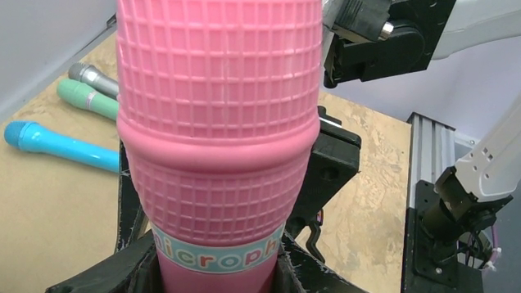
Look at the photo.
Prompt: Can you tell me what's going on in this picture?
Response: A black robot gripper holds a pink toy microphone above a wooden surface where more toy microphones lie, with other robot arm parts nearby.

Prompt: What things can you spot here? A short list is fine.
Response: Toy microphones, a black gripper, robot arm parts, a wooden surface

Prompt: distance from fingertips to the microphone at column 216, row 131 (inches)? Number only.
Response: 3.5

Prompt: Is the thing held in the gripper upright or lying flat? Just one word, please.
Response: Upright

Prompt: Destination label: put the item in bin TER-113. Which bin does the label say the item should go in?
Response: It should go in bin TER-113.

